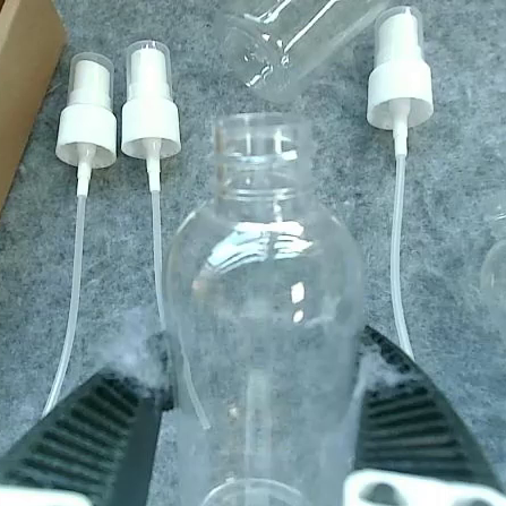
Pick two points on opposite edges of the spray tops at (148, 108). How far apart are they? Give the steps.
Real span ≈ 4.6 cm
Edges: (146, 40), (151, 158)
Apparent span = √((151 − 146)² + (158 − 40)²) = 118 px
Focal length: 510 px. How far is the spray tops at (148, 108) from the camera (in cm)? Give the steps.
Depth = focal length × real span / apparent span = 510 × 4.6 / 118 = 19.9 cm
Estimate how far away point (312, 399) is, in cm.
11.1
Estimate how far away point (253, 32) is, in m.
0.213
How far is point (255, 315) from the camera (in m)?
0.109
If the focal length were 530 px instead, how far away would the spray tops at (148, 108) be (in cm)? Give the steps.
Depth = focal length × real span / apparent span = 530 × 4.6 / 118 = 20.7 cm
